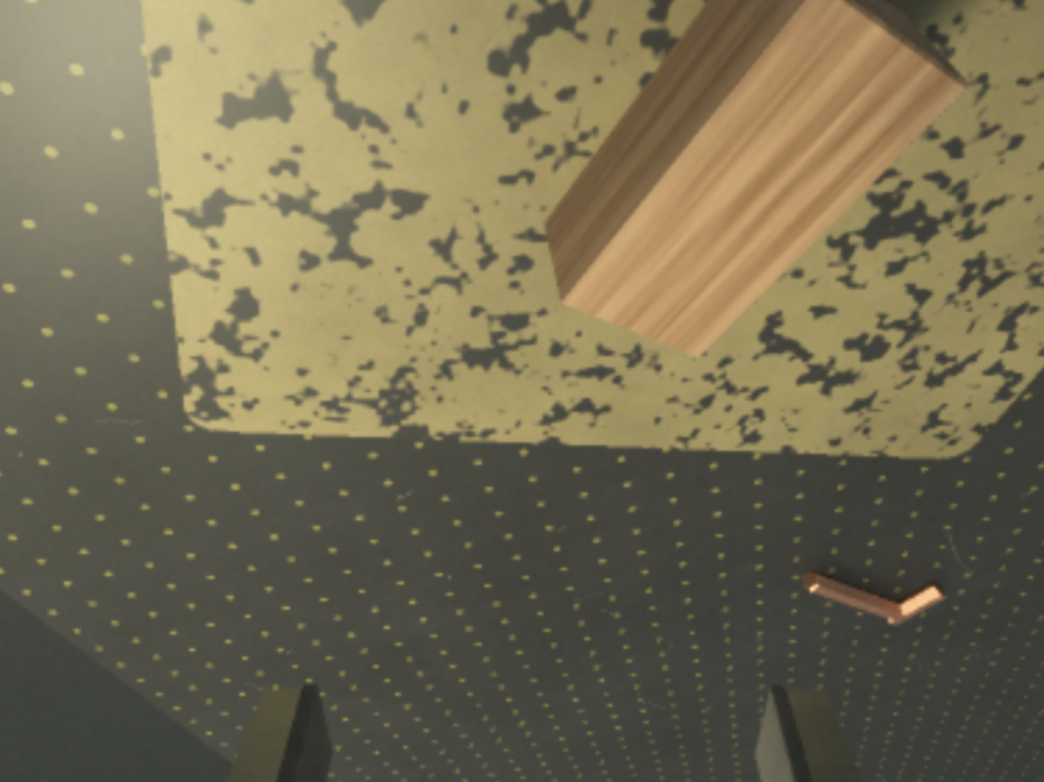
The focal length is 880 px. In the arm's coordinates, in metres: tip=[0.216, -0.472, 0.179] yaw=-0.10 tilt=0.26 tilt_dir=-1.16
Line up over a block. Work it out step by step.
Block: pixel (744, 146)
Where the gripper would land: (473, 214)
Error right in the picture ≈ 0.055 m
Error up in the picture ≈ 0.035 m
Picture right, in the arm's axes = (cos(yaw), sin(yaw)) = (cos(-0.10), sin(-0.10)) = (0.995, -0.100)
Picture up, in the arm's axes = (-sin(yaw), cos(yaw)) = (0.100, 0.995)
Move = error right × picture right + error up × picture up = 0.055 × (0.995, -0.100) + 0.035 × (0.100, 0.995) = (0.058, 0.029) m
Goal = tip + move = (0.216, -0.472) + (0.058, 0.029) = (0.274, -0.443) m
Length of the move = √(0.058² + 0.029²) = 0.065 m
Already lined up (within 0.02 m)? 0.065 ≥ 0.02, so no
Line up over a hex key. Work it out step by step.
Hex key: pixel (875, 599)
Where the gripper would land: (473, 214)
Error right in the picture ≈ 0.167 m
Error up in the picture ≈ -0.226 m
Picture right, in the arm's axes = (cos(yaw), sin(yaw)) = (cos(-0.10), sin(-0.10)) = (0.995, -0.100)
Picture up, in the arm's axes = (-sin(yaw), cos(yaw)) = (0.100, 0.995)
Move = error right × picture right + error up × picture up = 0.167 × (0.995, -0.100) + (-0.226) × (0.100, 0.995) = (0.144, -0.242) m
Goal = tip + move = (0.216, -0.472) + (0.144, -0.242) = (0.360, -0.714) m
Length of the move = √(0.144² + (-0.242)²) = 0.282 m
Already lined up (within 0.02 m)? 0.282 ≥ 0.02, so no
